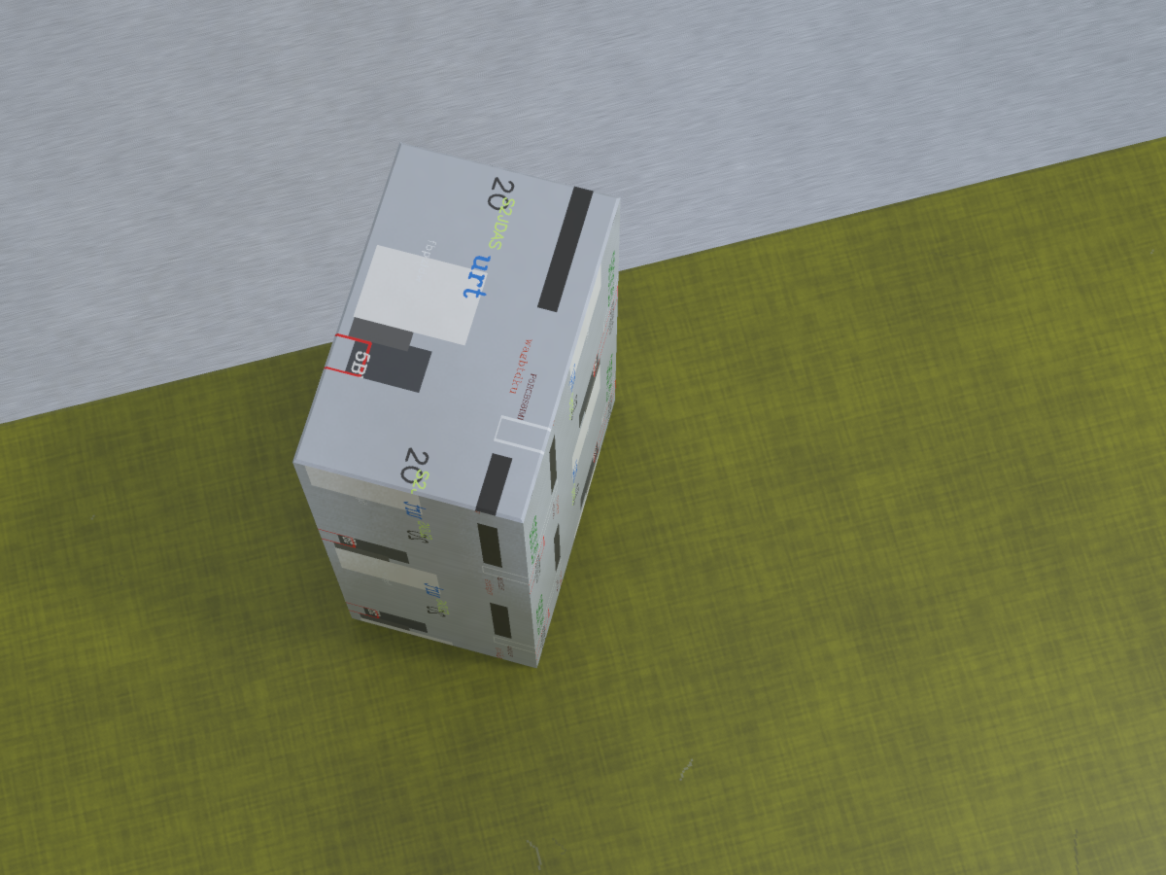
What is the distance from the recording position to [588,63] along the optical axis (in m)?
1.857

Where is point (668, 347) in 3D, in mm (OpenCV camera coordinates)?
(28, -29, 767)

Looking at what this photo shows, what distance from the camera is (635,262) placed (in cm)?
180.1

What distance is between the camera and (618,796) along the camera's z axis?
71.9 cm

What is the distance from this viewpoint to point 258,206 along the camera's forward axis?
5.963 ft

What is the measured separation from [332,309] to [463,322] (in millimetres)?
1199

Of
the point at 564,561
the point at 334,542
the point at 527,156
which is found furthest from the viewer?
the point at 527,156

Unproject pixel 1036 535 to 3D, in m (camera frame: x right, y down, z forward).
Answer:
(0.143, 0.031, 0.746)

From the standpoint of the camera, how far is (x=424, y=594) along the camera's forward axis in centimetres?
68.3

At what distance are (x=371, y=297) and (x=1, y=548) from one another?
204mm

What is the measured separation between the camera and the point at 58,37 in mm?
1866

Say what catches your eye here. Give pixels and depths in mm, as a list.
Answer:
- box [465, 402]: 595 mm

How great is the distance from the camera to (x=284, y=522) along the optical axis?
2.455 feet

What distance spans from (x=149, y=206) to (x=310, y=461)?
4.165 ft

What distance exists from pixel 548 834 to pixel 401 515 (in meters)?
0.150

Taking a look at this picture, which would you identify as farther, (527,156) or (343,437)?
(527,156)

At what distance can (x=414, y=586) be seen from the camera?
0.677 meters

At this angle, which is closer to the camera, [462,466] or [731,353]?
[462,466]
